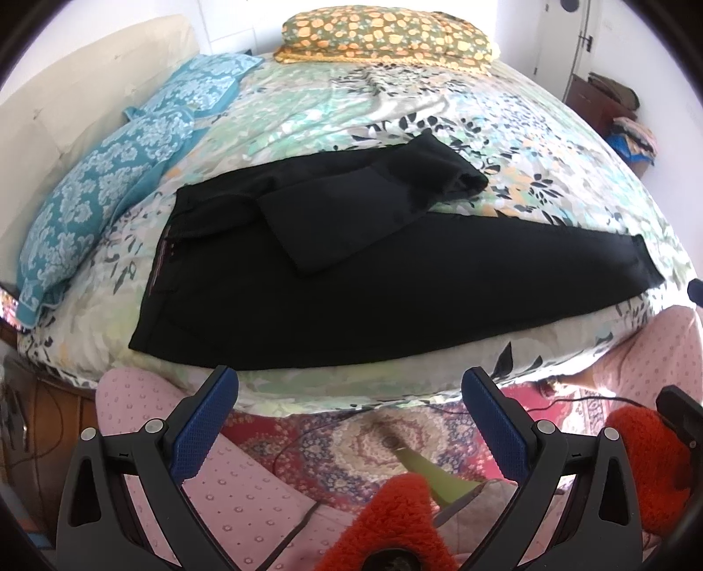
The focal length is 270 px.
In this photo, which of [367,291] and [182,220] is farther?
[182,220]

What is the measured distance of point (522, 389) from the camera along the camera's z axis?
0.61 metres

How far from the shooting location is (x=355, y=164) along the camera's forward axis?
43.1cm

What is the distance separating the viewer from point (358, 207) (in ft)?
1.15

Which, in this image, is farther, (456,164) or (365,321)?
(456,164)

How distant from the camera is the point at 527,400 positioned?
1.938ft

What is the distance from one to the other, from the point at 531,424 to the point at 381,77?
100.5 centimetres

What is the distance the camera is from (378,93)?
61.5 centimetres

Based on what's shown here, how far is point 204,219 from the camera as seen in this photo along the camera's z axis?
1.187 feet

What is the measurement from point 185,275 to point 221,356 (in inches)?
5.40

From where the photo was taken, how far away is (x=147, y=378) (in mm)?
238

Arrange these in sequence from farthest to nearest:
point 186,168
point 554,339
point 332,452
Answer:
1. point 332,452
2. point 186,168
3. point 554,339

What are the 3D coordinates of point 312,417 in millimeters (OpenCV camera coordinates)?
(-88, 327, 626)

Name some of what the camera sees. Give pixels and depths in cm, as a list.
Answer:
- floral bedsheet (505, 145): 46.8 cm
- patterned red rug (365, 439): 59.4 cm
- black pants (374, 281): 30.8 cm

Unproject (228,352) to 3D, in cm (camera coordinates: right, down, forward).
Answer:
(-13.0, 6.8, 26.9)

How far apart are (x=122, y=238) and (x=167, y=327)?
29.1cm

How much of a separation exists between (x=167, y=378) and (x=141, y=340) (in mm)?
63

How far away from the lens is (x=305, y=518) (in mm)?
173
